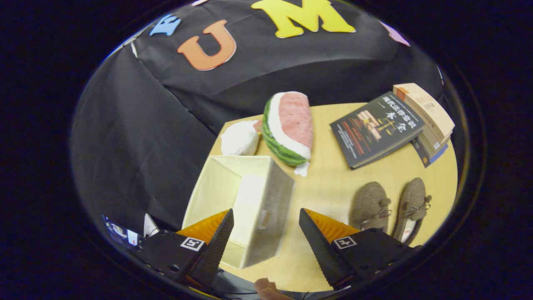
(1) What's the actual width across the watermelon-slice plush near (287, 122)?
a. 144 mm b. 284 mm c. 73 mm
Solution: a
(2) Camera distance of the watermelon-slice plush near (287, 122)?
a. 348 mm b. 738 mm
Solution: a
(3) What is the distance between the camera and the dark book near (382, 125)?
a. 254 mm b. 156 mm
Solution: a
